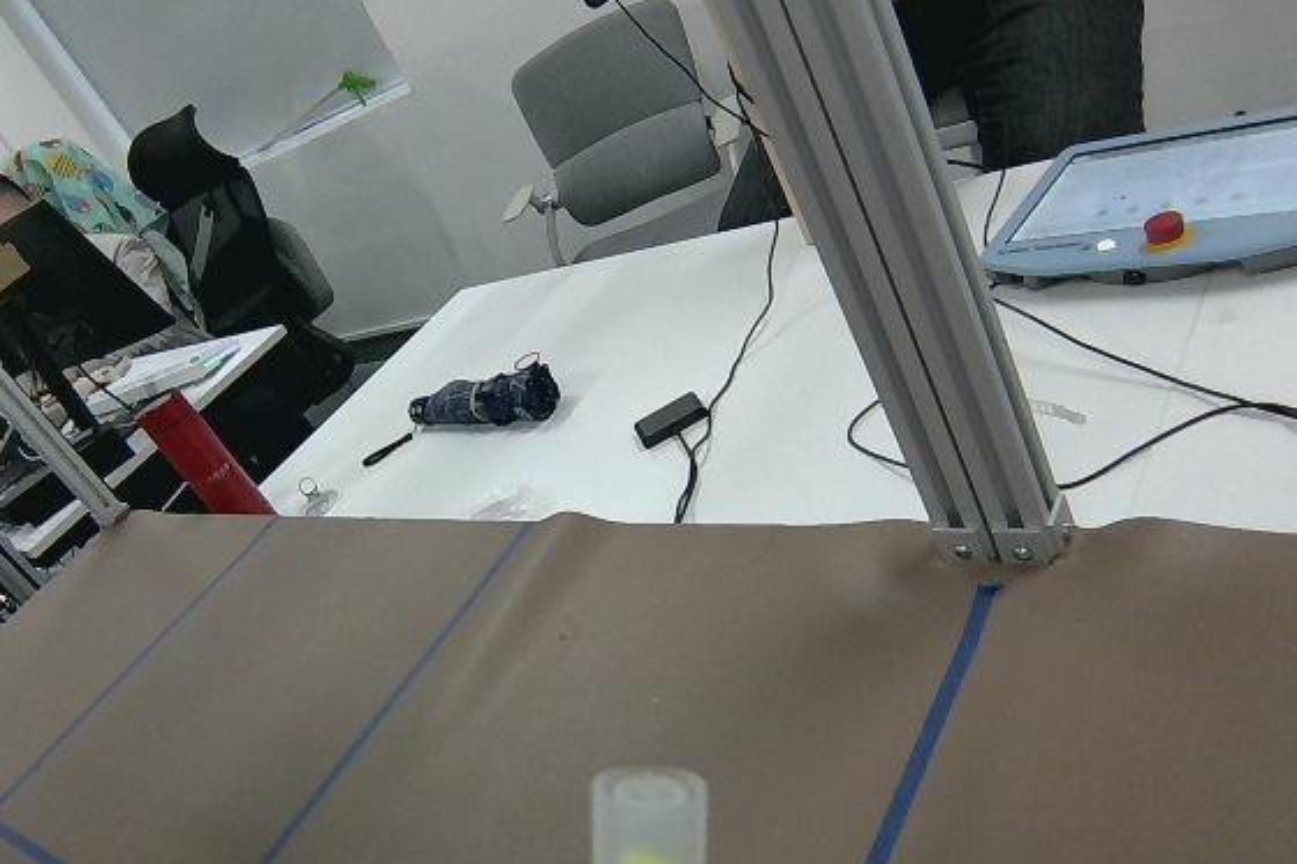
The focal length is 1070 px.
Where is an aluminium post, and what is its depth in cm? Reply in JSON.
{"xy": [904, 290], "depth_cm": 50.4}
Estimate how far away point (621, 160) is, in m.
2.587
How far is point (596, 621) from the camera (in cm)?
73.5
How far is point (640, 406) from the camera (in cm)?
119.1
